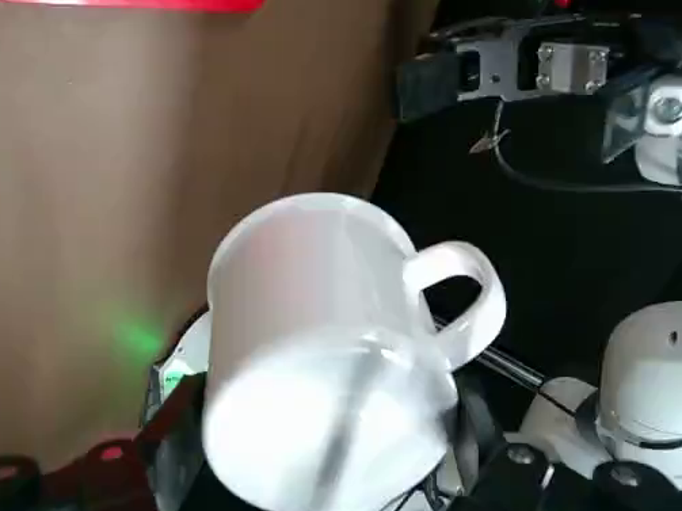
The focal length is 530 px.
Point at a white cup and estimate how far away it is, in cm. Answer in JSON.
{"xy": [319, 278], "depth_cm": 13.8}
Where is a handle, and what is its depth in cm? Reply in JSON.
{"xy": [472, 332], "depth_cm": 14.3}
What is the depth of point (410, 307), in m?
0.140
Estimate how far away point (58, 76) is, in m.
0.447
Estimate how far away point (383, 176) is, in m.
1.366
